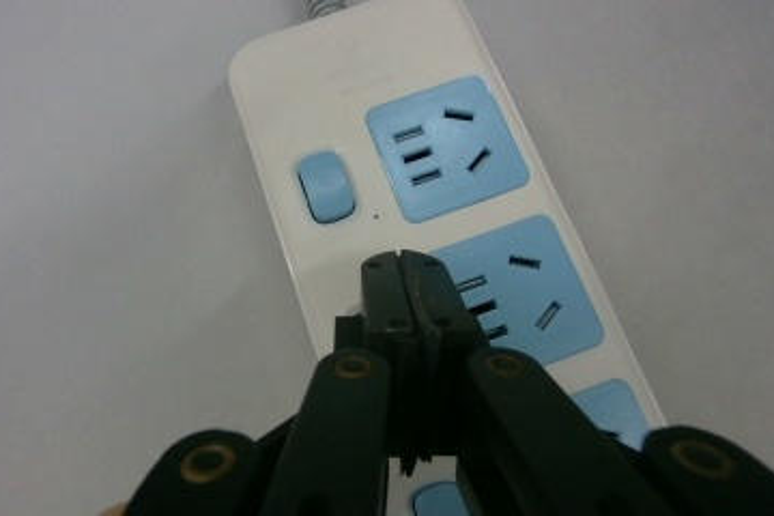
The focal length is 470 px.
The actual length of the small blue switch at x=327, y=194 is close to 0.8 inches.
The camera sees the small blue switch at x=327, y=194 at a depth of 4.7 inches.
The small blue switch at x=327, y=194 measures 0.4 inches across.
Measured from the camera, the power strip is 4.8 inches away.
